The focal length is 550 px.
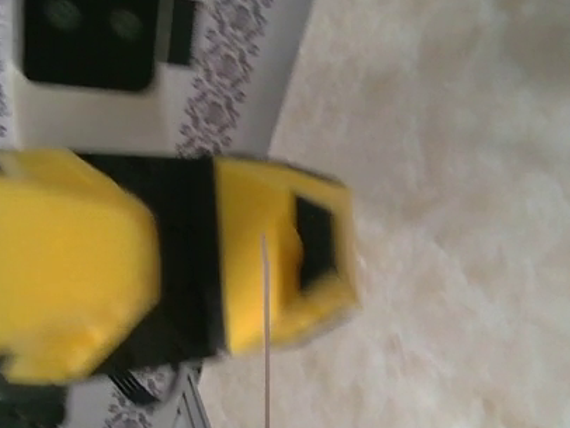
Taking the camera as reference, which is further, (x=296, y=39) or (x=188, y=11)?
(x=296, y=39)

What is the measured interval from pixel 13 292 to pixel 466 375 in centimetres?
27.5

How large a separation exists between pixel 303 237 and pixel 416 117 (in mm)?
320

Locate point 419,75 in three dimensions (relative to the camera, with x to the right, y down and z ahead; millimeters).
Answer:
(101, -104, 431)

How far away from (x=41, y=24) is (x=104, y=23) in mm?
18

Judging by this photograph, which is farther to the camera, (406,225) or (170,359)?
(406,225)

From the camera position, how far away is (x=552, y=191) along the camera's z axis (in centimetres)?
29.1

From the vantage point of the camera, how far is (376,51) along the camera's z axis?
0.50 metres

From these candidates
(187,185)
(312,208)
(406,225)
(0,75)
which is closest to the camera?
(312,208)

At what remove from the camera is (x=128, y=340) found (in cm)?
16.1

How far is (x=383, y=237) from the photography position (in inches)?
16.70

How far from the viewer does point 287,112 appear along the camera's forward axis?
672mm

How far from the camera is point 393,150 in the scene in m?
0.44

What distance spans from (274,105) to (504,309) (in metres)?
0.51

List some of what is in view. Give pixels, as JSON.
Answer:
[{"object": "card", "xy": [266, 337]}]

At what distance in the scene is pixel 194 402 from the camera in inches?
29.56

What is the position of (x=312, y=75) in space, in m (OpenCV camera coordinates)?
(0.030, -0.152, 0.629)

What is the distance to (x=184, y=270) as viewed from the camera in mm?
176
